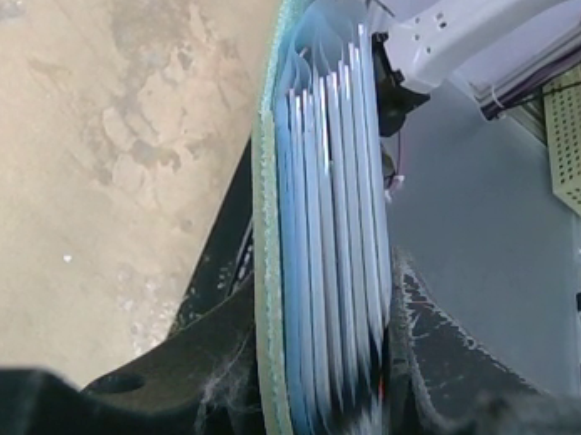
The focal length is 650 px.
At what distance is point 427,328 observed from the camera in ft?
0.33

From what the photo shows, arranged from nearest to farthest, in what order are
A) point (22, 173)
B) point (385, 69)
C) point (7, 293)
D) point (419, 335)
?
1. point (419, 335)
2. point (7, 293)
3. point (22, 173)
4. point (385, 69)

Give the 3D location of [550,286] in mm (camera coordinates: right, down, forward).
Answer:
(367, 100, 894)

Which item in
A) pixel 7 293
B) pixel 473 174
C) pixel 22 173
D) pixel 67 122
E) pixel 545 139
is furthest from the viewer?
pixel 545 139

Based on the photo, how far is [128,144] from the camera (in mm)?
601

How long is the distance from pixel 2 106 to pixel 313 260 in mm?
516

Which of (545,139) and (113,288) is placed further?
(545,139)

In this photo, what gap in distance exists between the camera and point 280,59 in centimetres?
10.3

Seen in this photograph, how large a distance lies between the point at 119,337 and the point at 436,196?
17.59 inches

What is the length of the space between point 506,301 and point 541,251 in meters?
0.14

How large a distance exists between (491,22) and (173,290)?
0.36 meters

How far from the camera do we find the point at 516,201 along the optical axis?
0.94 metres

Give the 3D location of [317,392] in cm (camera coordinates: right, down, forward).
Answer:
(0.4, 2.4, 9.5)

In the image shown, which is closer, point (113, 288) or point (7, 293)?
point (7, 293)

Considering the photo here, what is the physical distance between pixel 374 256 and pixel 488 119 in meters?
0.94

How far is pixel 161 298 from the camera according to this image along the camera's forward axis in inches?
22.14

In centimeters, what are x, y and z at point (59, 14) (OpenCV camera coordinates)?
(-21.0, -18.7, 61.2)

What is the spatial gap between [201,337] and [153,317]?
46.9 centimetres

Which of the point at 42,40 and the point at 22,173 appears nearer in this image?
the point at 22,173

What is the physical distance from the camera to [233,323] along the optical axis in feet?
0.34

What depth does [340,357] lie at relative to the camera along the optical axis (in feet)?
0.32

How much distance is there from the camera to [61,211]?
1.777 feet

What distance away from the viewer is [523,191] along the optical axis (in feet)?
3.14
